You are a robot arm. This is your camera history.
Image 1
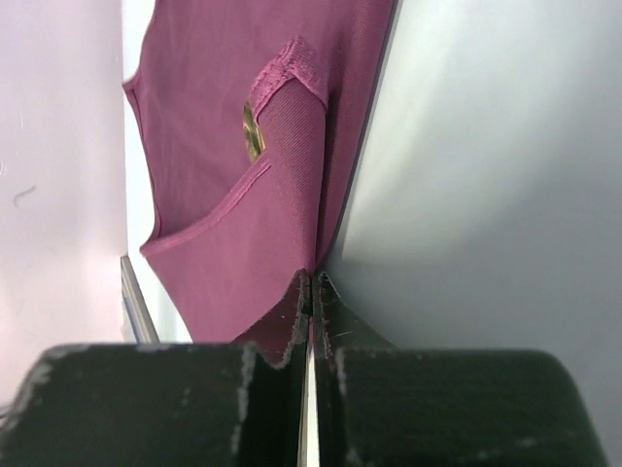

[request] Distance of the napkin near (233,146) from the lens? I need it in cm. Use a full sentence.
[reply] Along the camera's viewing axis, the napkin near (233,146) is 20.4 cm out.
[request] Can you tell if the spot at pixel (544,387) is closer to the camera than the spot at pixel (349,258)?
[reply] yes
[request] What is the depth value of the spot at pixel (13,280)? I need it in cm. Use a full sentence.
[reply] The spot at pixel (13,280) sits 54.3 cm from the camera.
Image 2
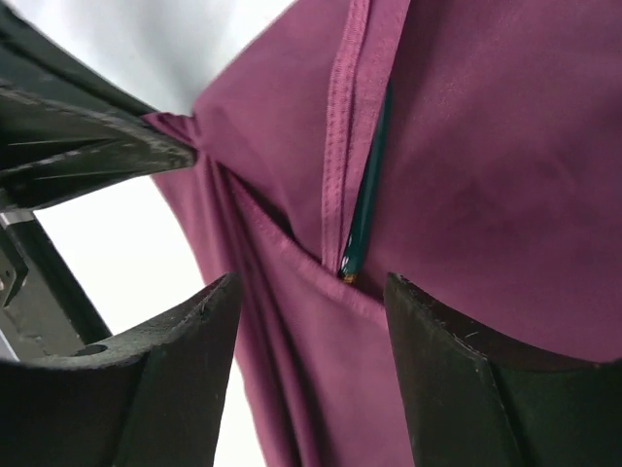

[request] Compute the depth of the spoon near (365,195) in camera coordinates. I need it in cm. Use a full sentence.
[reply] The picture puts the spoon near (365,195) at a depth of 15.7 cm.
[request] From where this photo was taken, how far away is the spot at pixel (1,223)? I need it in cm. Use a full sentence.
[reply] From the viewpoint of this photo, the spot at pixel (1,223) is 33.4 cm away.
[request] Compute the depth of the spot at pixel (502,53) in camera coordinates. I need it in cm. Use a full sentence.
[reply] Seen from the camera, the spot at pixel (502,53) lies at a depth of 12.5 cm.
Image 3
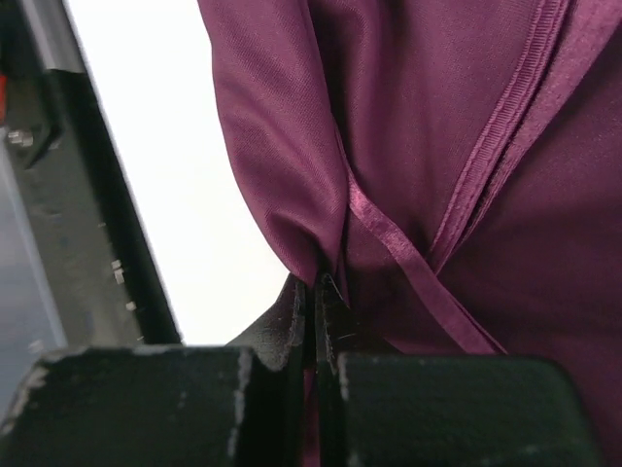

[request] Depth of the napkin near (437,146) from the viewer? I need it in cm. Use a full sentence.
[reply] The range from the camera to the napkin near (437,146) is 12.0 cm.
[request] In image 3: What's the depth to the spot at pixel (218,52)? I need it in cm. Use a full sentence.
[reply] The spot at pixel (218,52) sits 12.9 cm from the camera.
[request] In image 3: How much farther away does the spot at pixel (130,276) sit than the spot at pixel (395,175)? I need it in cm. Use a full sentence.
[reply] The depth gap between the spot at pixel (395,175) and the farther spot at pixel (130,276) is 12.7 cm.
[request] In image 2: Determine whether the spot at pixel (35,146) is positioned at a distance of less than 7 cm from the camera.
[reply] no
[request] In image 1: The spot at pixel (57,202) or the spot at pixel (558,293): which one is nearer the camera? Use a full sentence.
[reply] When the spot at pixel (57,202) and the spot at pixel (558,293) are compared by distance to the camera, the closer is the spot at pixel (558,293).
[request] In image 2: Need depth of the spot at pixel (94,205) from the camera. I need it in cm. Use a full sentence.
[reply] Looking through the camera, the spot at pixel (94,205) is about 26.4 cm away.
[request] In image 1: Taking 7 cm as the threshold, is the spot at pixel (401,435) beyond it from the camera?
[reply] no
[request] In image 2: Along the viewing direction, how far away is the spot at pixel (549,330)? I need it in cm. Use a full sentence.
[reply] The distance between the camera and the spot at pixel (549,330) comes out to 13.8 cm.
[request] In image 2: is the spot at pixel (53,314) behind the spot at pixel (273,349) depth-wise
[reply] yes
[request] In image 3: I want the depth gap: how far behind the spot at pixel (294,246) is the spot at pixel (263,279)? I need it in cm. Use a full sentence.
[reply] The additional distance from the camera to the spot at pixel (263,279), beyond the spot at pixel (294,246), is 5.0 cm.
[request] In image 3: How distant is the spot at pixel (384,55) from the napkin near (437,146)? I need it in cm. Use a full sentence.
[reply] Measured point to point, the napkin near (437,146) and the spot at pixel (384,55) are 3.4 cm apart.
